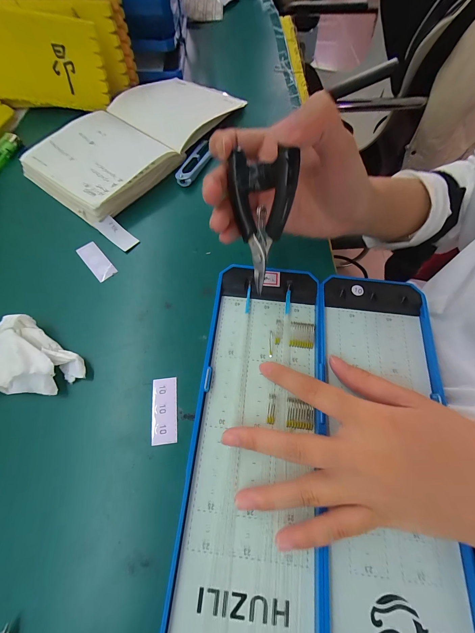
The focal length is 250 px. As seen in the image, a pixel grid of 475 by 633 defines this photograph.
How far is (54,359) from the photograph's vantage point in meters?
0.192

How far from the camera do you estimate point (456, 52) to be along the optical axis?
0.513m

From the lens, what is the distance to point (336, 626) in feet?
0.464

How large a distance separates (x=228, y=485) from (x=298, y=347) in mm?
109

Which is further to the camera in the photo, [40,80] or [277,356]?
[40,80]

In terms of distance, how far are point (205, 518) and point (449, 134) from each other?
0.882 meters

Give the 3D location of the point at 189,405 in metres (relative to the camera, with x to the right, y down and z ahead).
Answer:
(-0.036, 0.067, 0.191)

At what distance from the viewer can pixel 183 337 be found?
0.696ft

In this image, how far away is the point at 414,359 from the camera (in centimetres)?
20.0

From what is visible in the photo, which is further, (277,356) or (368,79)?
(368,79)

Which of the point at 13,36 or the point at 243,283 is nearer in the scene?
the point at 243,283

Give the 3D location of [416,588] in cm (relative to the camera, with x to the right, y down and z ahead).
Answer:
(10.4, 15.9, 14.7)

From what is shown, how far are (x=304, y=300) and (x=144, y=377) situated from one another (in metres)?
0.147

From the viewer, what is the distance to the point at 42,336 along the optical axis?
0.197 m

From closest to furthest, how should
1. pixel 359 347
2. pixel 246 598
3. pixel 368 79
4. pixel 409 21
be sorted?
pixel 246 598 → pixel 359 347 → pixel 368 79 → pixel 409 21

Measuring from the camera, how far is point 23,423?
192mm

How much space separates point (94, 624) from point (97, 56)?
1.676ft

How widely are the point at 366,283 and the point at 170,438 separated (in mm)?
202

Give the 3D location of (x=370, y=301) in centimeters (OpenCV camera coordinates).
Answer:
(11.5, -1.3, 21.7)

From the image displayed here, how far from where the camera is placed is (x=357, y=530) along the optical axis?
14.1 cm

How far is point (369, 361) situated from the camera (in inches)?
7.87

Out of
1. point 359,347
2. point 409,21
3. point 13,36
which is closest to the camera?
point 359,347

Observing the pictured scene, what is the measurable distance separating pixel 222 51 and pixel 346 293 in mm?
561
